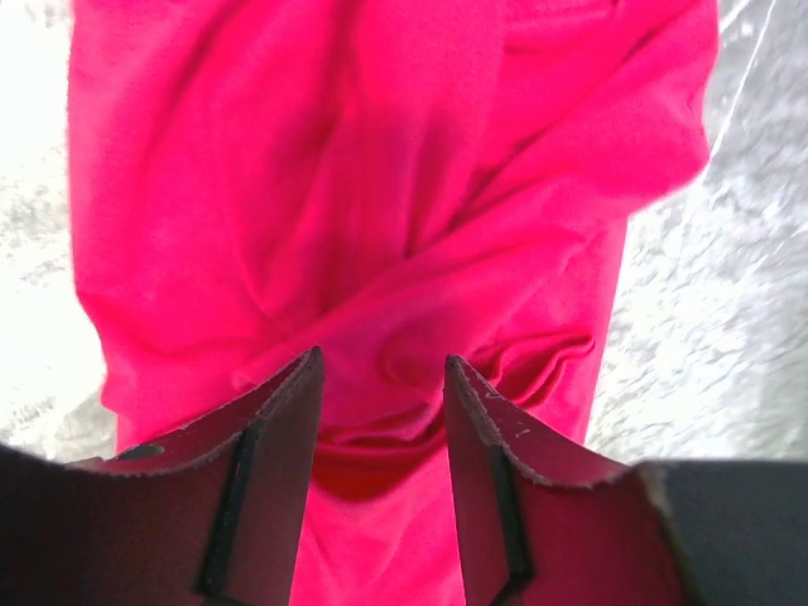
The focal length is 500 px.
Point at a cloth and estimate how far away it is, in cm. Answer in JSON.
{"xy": [394, 183], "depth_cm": 16.5}
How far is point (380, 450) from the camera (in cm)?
17.9
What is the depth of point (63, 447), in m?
0.177
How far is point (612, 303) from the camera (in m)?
0.260
